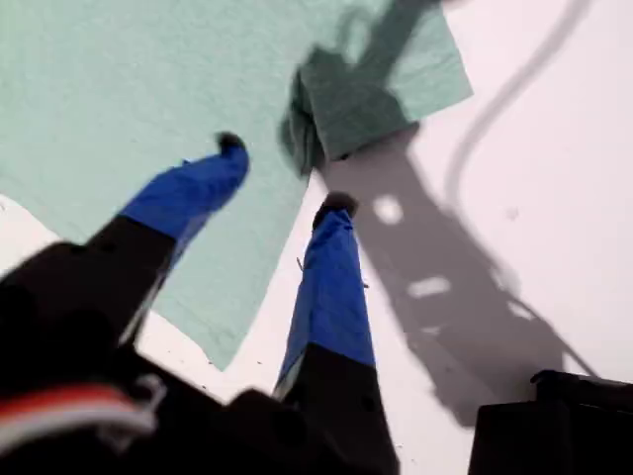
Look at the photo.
Of the surface at 483,65 and the surface at 466,442, the one with the larger depth is the surface at 466,442.
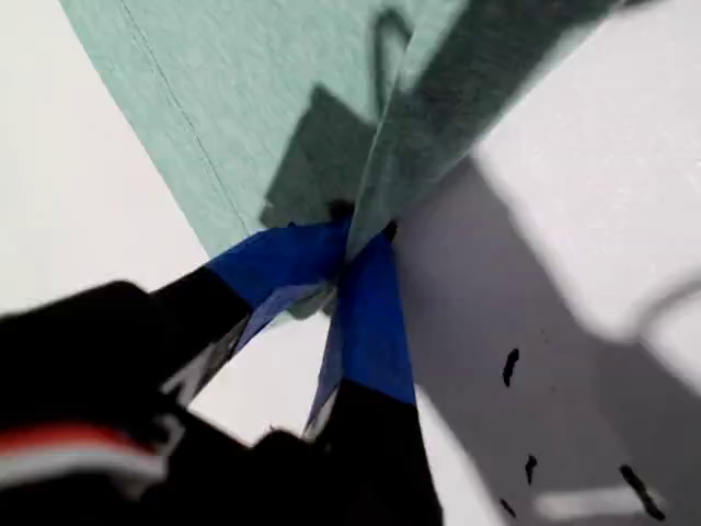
Of the surface at 592,384 and the surface at 698,286, the one with the larger depth is the surface at 592,384.
